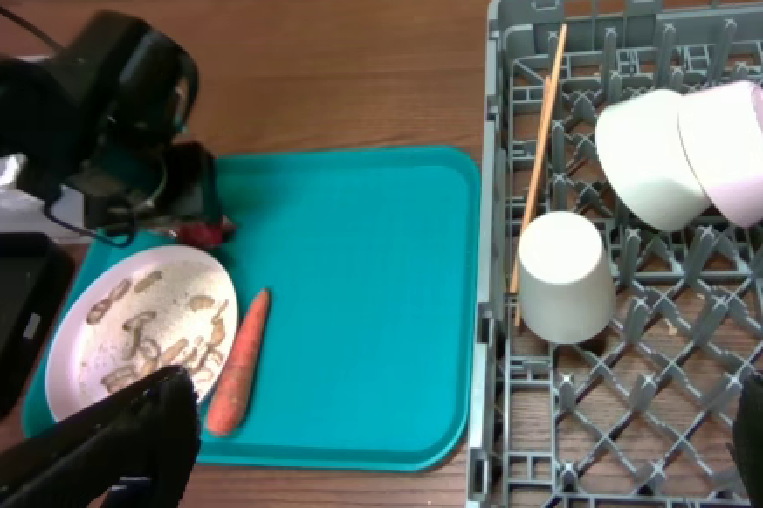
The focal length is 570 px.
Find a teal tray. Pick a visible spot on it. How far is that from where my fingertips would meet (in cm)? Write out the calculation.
Where the fingertips would meet: at (463, 399), depth ~ 9.5 cm
Teal tray: at (355, 219), depth ~ 57.0 cm
Forward = object depth - fingertip depth = 57.0 - 9.5 = 47.5 cm
Right of the fingertips ~ -11.0 cm
Down from the fingertips ~ -0.7 cm
Total distance = sqrt(forward**2 + right**2 + down**2) = sqrt(47.5**2 + (-11.0)**2 + (-0.7)**2) = 48.8 cm
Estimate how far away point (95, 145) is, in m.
0.387
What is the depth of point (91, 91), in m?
0.373
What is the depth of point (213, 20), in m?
0.784
